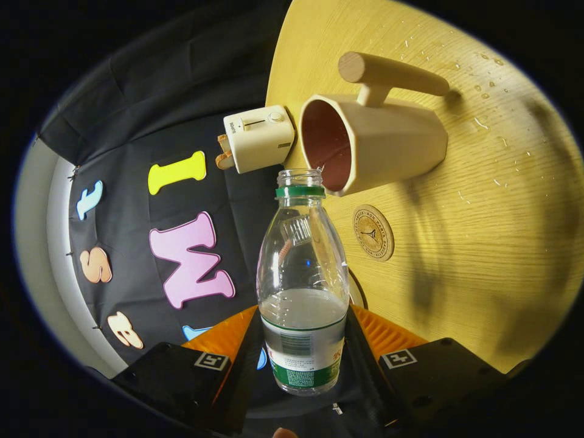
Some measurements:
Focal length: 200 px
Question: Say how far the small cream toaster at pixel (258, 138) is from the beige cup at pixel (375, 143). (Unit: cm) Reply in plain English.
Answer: Straight-line distance, the small cream toaster at pixel (258, 138) to the beige cup at pixel (375, 143): 35.5 centimetres.

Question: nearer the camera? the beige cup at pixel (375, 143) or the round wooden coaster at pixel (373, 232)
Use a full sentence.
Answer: Comparing the beige cup at pixel (375, 143) with the round wooden coaster at pixel (373, 232), the nearer to the camera is the beige cup.

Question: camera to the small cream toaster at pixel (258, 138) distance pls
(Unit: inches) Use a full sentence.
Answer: The range from the camera to the small cream toaster at pixel (258, 138) is 15.4 inches.

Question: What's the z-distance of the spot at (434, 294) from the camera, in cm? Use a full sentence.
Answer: The z-distance from the camera to the spot at (434, 294) is 17.8 centimetres.

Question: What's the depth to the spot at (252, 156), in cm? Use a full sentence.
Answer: Relative to the camera, the spot at (252, 156) sits at a depth of 44.0 centimetres.

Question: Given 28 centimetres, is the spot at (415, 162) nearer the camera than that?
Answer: Yes.

